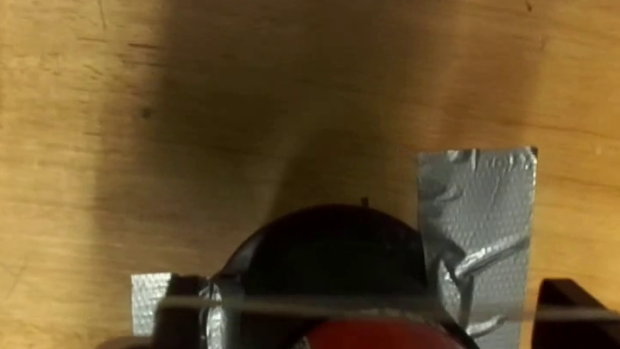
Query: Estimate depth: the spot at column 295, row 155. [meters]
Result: Approx. 0.247 m.
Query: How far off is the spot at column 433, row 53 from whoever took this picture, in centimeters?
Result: Approx. 24.7 cm.
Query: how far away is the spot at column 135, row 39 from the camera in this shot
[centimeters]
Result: Approx. 22.8 cm.
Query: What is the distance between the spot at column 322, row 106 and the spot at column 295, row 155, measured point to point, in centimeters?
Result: Approx. 2.1 cm.
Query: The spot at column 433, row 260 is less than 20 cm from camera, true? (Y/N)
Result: N.
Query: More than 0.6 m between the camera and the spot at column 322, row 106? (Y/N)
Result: N.
